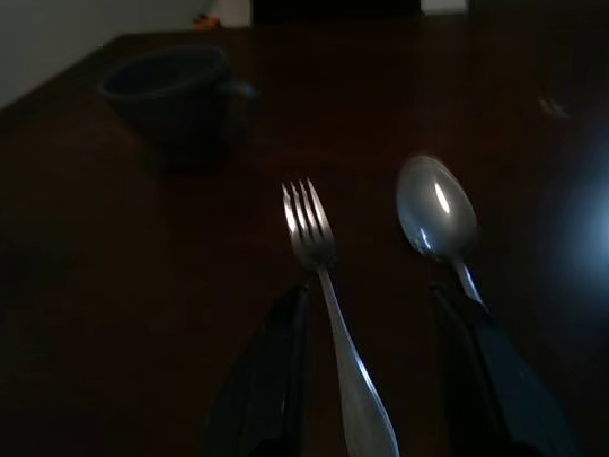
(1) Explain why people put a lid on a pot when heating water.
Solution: A lid traps heat and steam, so the water boils sooner.
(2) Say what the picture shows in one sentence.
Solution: A fork and a spoon lie on a dark table between a gripper's black fingers, with a dark cup behind them to the left.
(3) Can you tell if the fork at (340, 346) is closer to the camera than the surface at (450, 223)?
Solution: yes
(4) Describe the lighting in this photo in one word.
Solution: Dim
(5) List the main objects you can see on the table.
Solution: Fork, spoon, cup
